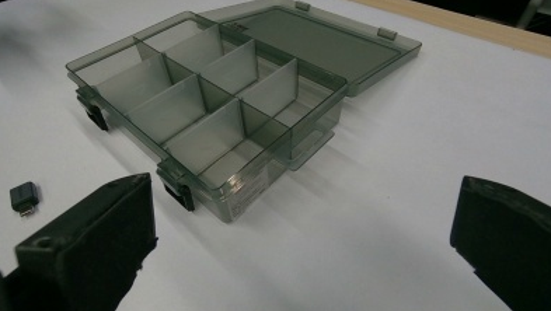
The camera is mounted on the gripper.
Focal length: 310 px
The surface at <9, 206> further away than the surface at <483, 66>?
no
Quick one: the surface at <79, 255> nearer the lens than the surface at <497, 37>?
yes
camera to the surface at <69, 91> longer than camera to the surface at <317, 20>?
no
Need depth of the surface at <304, 137> from the camera. Roughly is fine.
19 centimeters
Determine the distance from the surface at <9, 206> to the surface at <497, 37>. Roughly is fine.
47 centimeters
